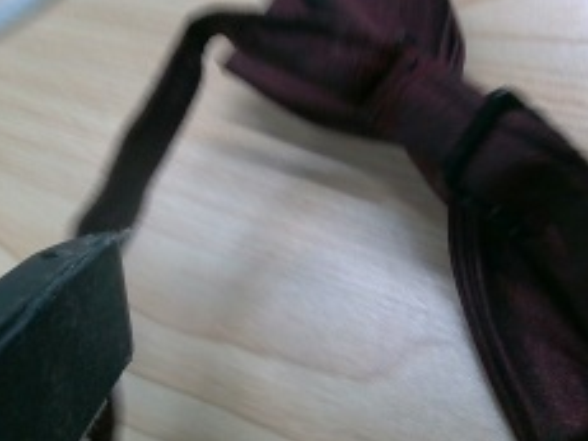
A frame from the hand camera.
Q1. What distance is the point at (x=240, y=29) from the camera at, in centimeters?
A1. 13.3 cm

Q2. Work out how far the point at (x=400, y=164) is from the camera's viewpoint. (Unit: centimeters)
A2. 12.9 cm

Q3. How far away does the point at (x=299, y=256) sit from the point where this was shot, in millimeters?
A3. 125 mm

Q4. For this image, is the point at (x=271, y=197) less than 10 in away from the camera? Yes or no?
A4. yes

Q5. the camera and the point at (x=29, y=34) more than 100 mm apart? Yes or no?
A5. yes

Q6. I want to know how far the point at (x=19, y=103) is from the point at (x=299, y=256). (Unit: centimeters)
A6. 10.1 cm

